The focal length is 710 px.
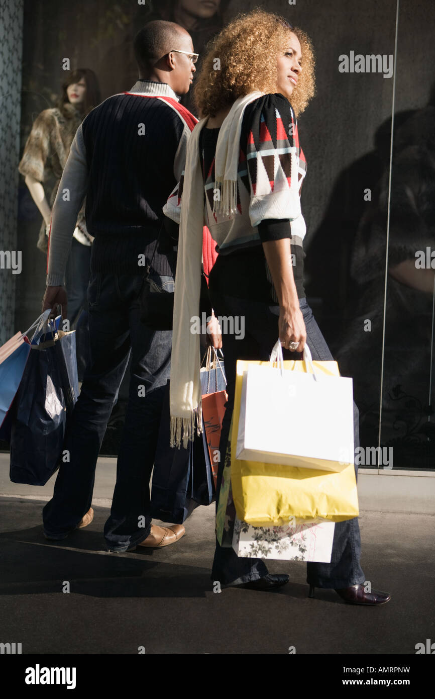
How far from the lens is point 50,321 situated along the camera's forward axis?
3.25m

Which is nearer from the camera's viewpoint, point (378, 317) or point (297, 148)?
point (297, 148)

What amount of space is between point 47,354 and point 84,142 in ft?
3.08

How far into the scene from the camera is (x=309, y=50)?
8.59ft

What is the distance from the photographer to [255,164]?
2.17 meters

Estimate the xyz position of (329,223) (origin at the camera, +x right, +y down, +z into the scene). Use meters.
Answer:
(0.64, -0.73, 4.12)

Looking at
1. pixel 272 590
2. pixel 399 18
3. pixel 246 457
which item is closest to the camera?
pixel 246 457

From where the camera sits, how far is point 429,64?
395 centimetres

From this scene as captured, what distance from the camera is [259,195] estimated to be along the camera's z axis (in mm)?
2162

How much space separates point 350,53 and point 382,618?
3.01m

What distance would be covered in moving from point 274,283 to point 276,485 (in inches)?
24.4

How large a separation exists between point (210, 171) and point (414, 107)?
2.10 meters

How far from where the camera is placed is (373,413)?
13.8ft

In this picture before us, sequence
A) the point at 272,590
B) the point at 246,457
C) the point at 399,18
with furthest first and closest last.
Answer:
the point at 399,18, the point at 272,590, the point at 246,457

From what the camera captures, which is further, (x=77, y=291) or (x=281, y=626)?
(x=77, y=291)

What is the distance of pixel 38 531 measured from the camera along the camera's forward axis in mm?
3346

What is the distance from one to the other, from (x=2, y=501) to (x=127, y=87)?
2.43 meters

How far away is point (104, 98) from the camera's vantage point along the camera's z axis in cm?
415

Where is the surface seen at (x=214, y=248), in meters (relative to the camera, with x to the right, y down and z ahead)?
(-0.01, -0.40, 2.83)

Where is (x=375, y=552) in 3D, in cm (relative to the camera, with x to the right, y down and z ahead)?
(69, 89, 313)

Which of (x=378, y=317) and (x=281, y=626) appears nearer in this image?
(x=281, y=626)

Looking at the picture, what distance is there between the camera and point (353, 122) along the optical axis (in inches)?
160

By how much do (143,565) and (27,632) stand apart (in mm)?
704
